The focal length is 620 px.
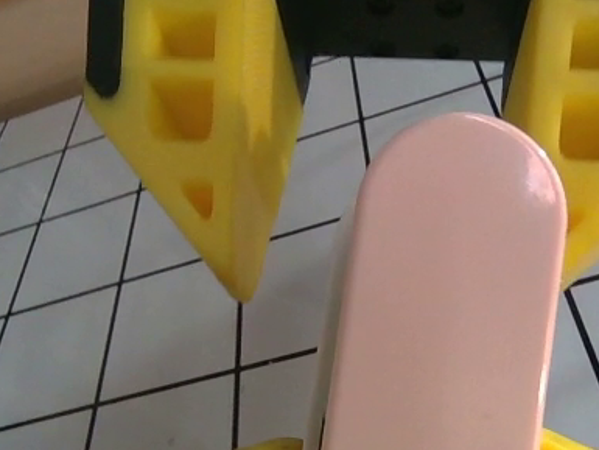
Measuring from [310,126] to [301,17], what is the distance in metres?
0.371

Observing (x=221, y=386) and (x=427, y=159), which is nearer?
(x=427, y=159)

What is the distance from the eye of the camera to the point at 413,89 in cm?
49.3

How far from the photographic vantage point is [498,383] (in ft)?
0.195

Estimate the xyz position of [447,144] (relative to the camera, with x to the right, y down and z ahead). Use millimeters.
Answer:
(15, -8, 62)

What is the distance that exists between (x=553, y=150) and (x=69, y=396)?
0.402 m

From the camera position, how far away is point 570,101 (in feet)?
0.289

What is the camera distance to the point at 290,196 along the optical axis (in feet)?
1.527

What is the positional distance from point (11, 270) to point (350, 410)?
534 millimetres

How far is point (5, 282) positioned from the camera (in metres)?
0.528

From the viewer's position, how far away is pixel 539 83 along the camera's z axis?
88mm

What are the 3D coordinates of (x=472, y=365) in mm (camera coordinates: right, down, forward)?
(17, 14, 60)

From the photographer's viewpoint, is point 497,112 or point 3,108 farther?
point 3,108

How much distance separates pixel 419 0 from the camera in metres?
0.137

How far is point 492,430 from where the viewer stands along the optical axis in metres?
0.059

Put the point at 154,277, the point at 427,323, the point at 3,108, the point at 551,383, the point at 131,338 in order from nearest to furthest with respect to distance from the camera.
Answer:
1. the point at 427,323
2. the point at 551,383
3. the point at 131,338
4. the point at 154,277
5. the point at 3,108

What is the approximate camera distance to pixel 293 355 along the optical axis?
1.218 feet

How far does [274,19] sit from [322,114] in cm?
40.4

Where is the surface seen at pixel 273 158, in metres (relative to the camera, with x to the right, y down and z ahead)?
(-0.005, -0.013, 0.119)

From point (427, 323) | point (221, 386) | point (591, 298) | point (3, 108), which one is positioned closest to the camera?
point (427, 323)

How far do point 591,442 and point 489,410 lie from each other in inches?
10.13

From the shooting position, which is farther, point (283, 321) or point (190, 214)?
point (283, 321)
